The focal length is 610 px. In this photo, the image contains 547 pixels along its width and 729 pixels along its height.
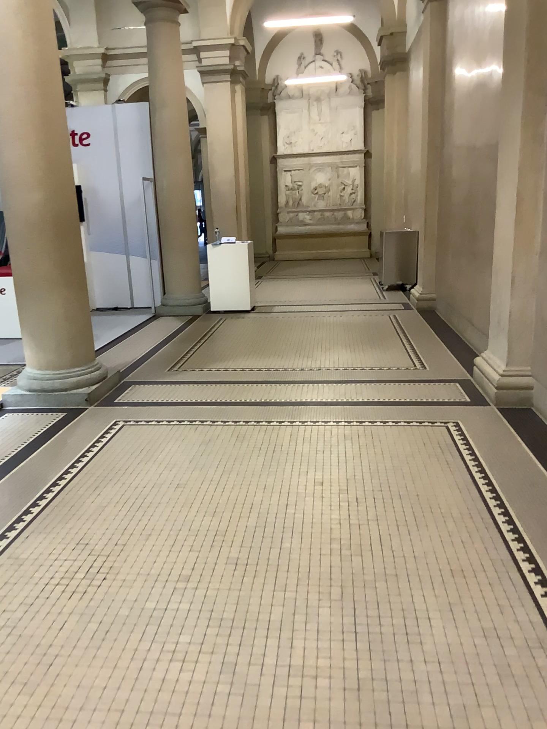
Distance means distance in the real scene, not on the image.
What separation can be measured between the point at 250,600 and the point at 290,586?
6.9 inches

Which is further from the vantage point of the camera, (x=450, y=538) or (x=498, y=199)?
(x=498, y=199)

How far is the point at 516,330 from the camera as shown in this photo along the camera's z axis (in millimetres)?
4434

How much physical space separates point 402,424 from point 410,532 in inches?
55.1

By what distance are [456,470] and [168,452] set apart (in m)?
1.72

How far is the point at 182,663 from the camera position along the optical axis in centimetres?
202

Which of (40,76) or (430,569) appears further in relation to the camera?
(40,76)

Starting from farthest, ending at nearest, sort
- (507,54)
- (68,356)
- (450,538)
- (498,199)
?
(68,356) → (498,199) → (507,54) → (450,538)

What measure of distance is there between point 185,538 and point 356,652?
3.36ft

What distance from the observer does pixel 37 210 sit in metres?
4.56

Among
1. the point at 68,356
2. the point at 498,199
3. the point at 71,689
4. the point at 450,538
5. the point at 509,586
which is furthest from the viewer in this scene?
the point at 68,356

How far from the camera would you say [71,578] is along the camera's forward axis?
2508 mm

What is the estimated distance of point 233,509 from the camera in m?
3.05

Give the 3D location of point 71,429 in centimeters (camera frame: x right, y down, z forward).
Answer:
(-140, 51, 422)

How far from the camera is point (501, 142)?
167 inches

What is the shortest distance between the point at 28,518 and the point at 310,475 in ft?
4.86

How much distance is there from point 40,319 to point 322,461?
2.59m

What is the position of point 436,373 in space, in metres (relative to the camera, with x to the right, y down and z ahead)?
(1.33, 0.13, 4.92)

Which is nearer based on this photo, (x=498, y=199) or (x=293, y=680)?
(x=293, y=680)

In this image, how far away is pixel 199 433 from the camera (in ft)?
13.5

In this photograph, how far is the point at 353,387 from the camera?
187 inches

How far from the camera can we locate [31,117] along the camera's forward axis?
14.5 feet

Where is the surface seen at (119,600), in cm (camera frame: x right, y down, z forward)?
(-59, 95, 235)
